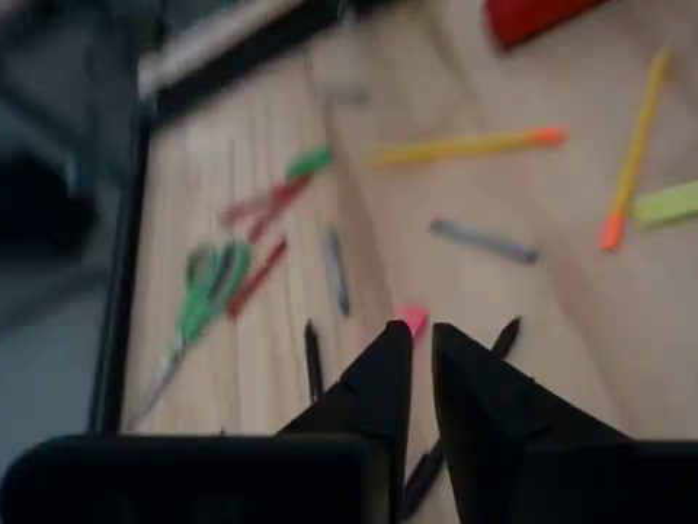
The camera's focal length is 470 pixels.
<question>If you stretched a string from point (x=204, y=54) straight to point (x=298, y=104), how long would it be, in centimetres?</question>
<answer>around 21.9 cm</answer>
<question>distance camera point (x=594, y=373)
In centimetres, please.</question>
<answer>around 26.5 cm</answer>
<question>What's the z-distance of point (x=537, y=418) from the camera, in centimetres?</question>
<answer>around 6.1 cm</answer>
